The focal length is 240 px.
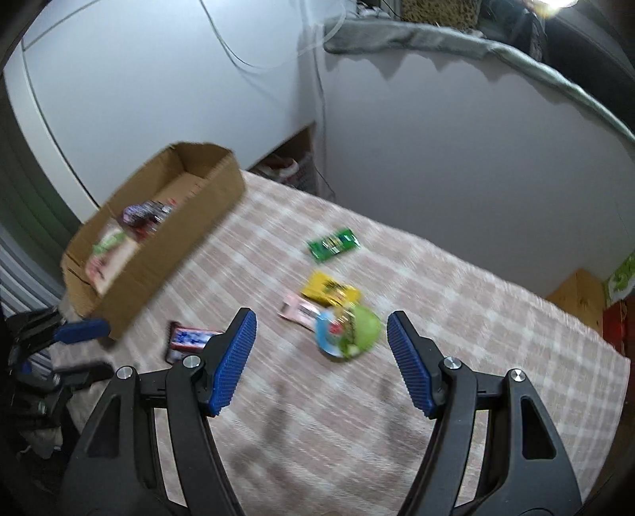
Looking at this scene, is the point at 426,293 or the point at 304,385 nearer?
the point at 304,385

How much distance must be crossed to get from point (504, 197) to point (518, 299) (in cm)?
45.0

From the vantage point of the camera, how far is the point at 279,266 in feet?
0.758

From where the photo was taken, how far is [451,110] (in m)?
0.429

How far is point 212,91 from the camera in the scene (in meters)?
0.373

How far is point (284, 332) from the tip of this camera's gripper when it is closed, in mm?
77

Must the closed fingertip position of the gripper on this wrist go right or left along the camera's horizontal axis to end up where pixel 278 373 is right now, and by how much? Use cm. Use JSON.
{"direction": "left", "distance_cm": 3.4}

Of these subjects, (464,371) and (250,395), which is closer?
(464,371)

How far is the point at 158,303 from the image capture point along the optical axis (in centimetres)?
21.7

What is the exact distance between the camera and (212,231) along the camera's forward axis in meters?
0.268

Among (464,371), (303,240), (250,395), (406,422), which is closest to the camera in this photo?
(464,371)

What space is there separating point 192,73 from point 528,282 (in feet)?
3.438

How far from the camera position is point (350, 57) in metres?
0.463

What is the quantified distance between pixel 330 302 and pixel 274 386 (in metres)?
0.082

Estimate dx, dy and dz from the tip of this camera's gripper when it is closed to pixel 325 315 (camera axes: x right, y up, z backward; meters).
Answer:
(0.004, -0.011, -0.050)

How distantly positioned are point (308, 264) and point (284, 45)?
557 mm

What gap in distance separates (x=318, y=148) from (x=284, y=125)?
0.639 feet

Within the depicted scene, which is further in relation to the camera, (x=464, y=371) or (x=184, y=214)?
(x=184, y=214)

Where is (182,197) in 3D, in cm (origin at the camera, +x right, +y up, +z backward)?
(-19.9, 7.9, -31.0)

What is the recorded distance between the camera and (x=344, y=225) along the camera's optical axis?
25.3 centimetres

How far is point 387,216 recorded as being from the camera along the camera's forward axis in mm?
814

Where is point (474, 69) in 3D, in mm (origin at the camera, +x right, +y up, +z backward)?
(320, 377, -322)

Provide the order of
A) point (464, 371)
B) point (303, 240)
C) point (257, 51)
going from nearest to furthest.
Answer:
point (464, 371) → point (303, 240) → point (257, 51)

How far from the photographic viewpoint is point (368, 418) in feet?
0.481

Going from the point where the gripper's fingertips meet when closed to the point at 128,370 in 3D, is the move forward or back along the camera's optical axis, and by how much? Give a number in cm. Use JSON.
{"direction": "back", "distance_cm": 7.0}

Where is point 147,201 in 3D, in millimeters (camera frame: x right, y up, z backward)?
(-269, 79, -308)

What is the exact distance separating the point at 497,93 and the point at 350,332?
54.5 cm
